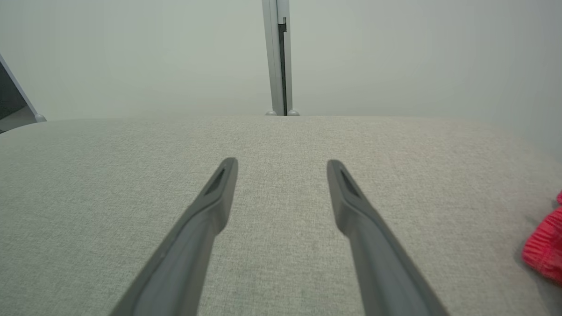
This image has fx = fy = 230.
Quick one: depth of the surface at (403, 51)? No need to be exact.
~59 centimetres
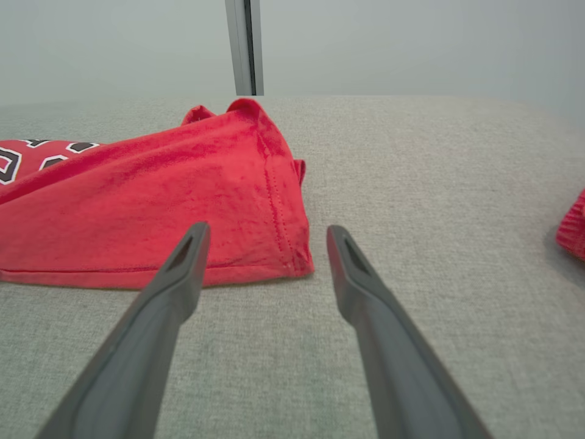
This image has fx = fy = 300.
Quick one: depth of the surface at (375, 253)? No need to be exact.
~18 centimetres
